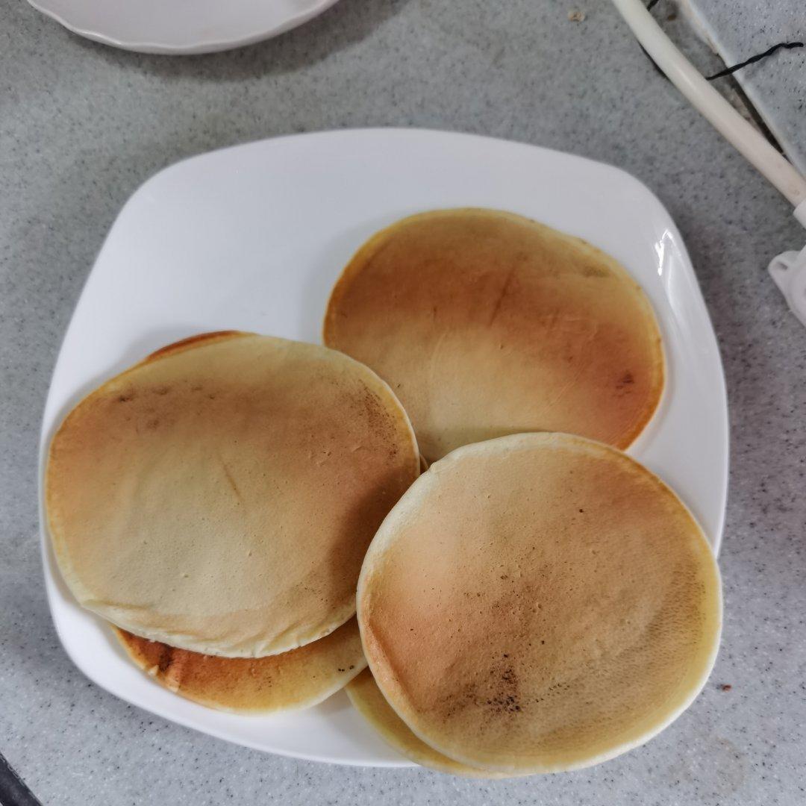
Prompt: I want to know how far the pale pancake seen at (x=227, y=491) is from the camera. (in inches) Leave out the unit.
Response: 12.3

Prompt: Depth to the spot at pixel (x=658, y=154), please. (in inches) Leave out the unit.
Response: 14.1

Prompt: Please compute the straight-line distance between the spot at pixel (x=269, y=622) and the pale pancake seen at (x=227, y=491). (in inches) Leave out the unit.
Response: 1.7

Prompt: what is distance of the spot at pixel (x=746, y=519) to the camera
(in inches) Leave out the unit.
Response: 13.6

